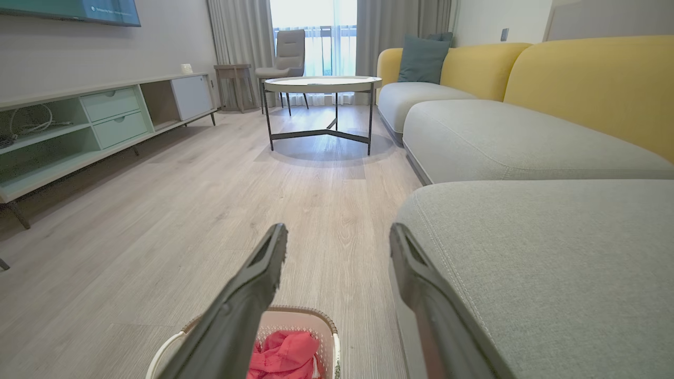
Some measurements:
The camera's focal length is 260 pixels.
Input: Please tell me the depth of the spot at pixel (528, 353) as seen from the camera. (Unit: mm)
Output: roughly 239 mm
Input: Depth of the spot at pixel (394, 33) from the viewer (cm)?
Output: roughly 359.5 cm
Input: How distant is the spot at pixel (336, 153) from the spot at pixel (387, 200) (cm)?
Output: roughly 74.0 cm
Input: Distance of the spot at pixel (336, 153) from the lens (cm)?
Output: roughly 183.0 cm
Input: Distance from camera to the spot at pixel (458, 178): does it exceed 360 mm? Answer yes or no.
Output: yes
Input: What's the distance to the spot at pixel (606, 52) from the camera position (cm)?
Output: roughly 101.0 cm
